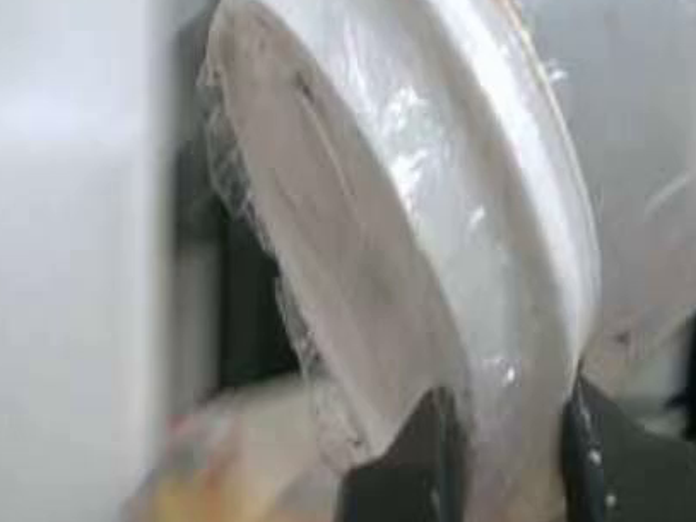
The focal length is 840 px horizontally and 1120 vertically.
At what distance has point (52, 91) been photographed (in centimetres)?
53.5

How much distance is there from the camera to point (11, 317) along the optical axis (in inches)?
19.54

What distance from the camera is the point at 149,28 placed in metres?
0.547

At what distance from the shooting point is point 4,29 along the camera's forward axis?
526 millimetres

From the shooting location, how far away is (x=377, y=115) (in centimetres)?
12.8

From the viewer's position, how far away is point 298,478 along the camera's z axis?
49.0cm

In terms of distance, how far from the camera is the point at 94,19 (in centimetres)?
53.7

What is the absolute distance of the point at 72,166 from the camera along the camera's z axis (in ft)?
1.611
